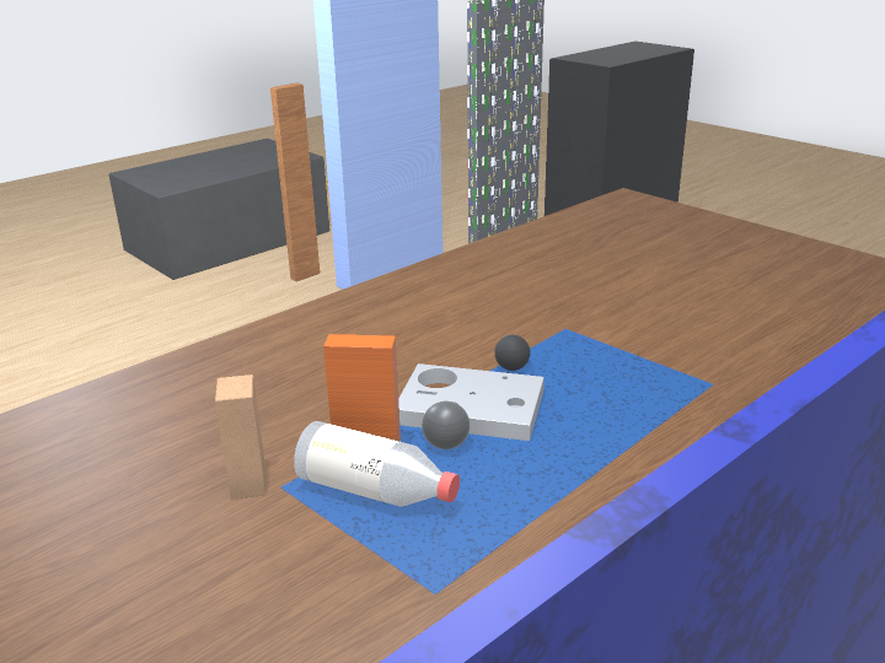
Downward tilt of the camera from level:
27°
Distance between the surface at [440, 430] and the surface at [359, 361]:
4.9 in
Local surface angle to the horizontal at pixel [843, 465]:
90°
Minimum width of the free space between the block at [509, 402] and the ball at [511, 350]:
1.1 in
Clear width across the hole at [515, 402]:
0.9 in
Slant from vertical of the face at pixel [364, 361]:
0°
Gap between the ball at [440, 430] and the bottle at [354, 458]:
2.0 in
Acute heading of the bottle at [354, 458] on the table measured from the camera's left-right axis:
25°
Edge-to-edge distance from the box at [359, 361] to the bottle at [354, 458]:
0.3 in
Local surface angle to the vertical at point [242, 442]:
0°
